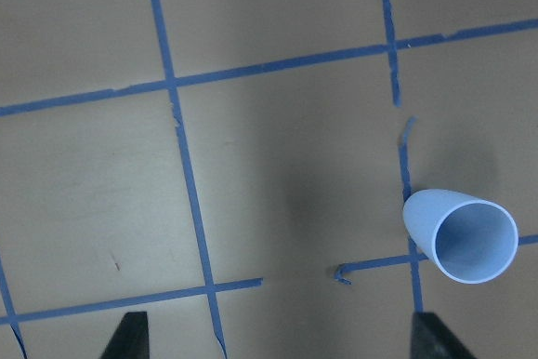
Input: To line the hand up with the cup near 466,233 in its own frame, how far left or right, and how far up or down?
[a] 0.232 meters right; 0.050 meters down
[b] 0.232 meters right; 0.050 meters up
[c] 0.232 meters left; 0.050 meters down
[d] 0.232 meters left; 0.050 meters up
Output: [a]
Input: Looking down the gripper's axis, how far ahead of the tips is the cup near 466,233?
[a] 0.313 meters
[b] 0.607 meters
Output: [a]
